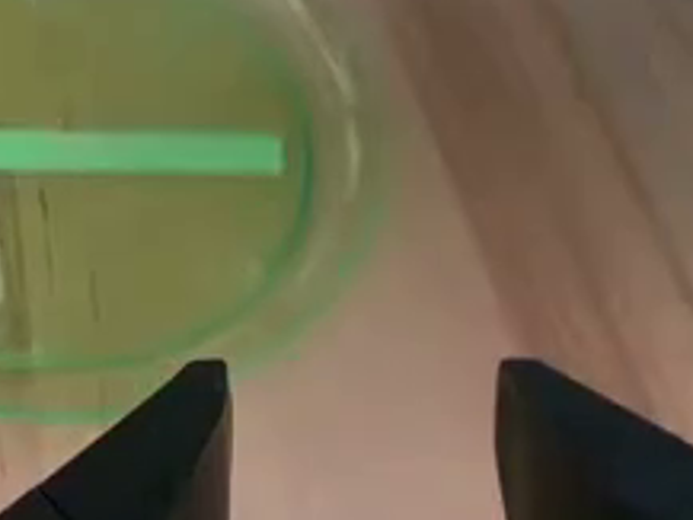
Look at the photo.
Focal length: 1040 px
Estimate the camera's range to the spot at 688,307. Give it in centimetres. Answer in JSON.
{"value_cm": 26.1}
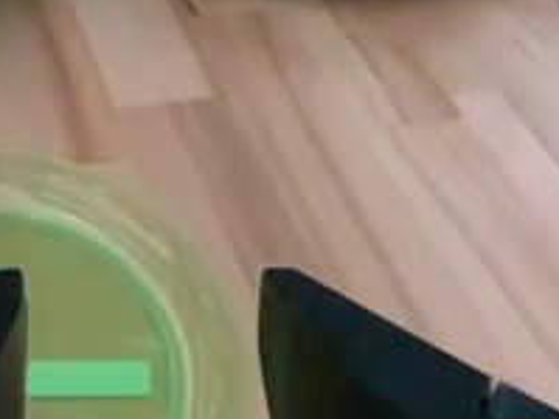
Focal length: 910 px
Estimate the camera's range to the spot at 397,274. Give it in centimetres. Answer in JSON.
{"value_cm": 32.4}
